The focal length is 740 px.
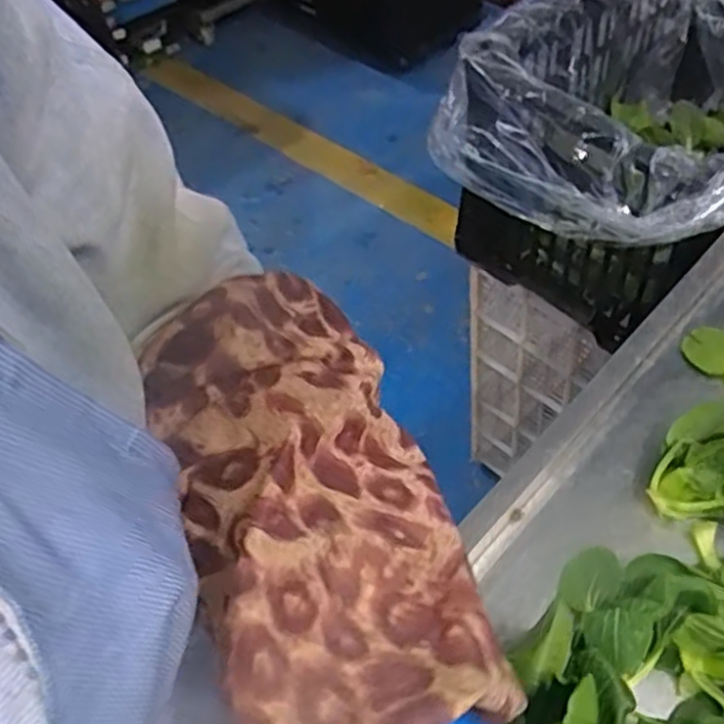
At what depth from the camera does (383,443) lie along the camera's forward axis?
334mm

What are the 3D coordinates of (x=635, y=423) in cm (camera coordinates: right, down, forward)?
(20.1, 4.5, 51.9)

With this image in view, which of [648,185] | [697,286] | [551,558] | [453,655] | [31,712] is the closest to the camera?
[31,712]

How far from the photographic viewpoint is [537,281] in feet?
3.030

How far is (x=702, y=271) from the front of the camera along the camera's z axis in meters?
0.579

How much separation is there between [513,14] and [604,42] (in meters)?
0.179

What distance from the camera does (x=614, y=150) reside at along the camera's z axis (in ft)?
2.282

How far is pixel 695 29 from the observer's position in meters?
0.981

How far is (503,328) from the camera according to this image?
43.16 inches

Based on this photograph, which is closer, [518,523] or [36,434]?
[36,434]

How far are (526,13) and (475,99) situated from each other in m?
0.134

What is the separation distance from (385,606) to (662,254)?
0.731 meters

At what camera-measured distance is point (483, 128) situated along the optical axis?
31.43 inches

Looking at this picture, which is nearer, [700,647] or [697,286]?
[700,647]

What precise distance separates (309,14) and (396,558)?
7.848ft

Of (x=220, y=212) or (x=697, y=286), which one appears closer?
(x=220, y=212)

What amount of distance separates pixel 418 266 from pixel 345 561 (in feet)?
5.392

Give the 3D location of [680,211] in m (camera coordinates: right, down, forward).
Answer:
(0.281, -0.133, 0.622)

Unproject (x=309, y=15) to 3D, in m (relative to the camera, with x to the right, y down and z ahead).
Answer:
(-0.147, -1.072, 2.373)

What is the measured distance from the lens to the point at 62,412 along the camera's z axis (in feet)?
0.676

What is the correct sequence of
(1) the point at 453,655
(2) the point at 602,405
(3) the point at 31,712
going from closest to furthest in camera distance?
(3) the point at 31,712 → (1) the point at 453,655 → (2) the point at 602,405

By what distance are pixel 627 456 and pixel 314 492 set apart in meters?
0.296

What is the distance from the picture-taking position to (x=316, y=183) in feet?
6.899
